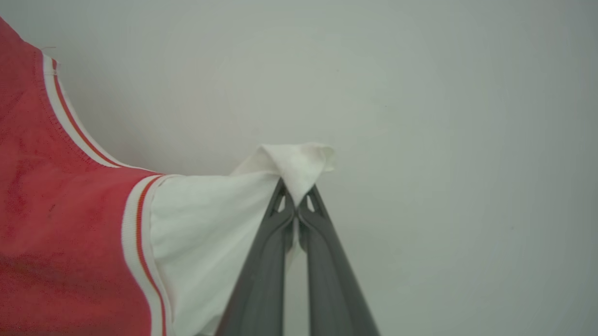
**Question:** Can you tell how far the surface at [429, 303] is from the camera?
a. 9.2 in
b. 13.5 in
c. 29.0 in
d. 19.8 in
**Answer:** b

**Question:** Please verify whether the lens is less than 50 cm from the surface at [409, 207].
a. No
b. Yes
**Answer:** b

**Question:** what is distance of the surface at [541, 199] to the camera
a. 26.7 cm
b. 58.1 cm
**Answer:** a

